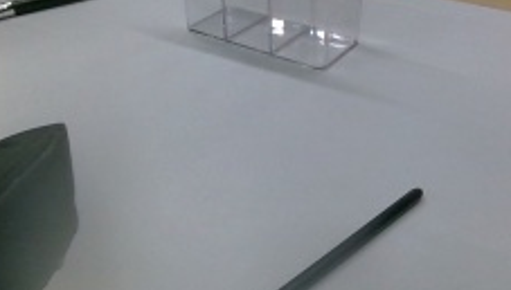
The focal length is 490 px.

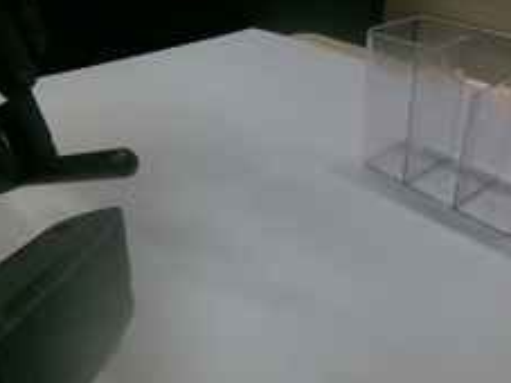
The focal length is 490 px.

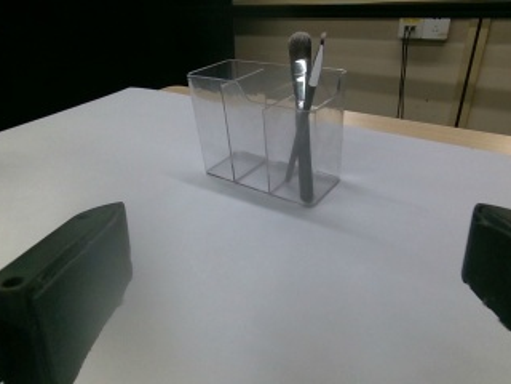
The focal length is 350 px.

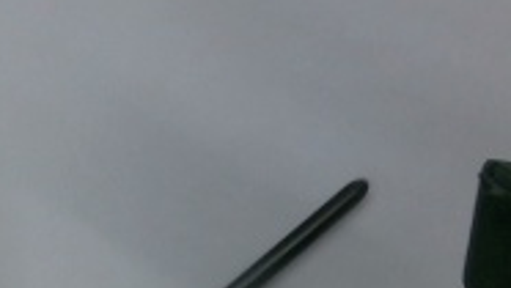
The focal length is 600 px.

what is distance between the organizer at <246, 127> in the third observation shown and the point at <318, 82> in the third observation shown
7.1 cm
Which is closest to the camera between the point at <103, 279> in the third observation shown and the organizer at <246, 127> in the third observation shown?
the point at <103, 279> in the third observation shown
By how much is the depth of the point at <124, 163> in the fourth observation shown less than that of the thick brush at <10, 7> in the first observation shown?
24.0 cm
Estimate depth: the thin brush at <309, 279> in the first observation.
19.7 cm
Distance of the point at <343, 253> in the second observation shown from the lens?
27.9 cm
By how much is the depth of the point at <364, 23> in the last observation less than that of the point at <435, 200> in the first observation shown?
3.0 cm
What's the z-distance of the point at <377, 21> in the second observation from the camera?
141.8 cm
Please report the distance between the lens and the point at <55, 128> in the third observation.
51.2 cm
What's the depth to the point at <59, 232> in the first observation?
8.1 cm
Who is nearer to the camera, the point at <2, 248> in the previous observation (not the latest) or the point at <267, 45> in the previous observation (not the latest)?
the point at <2, 248> in the previous observation (not the latest)
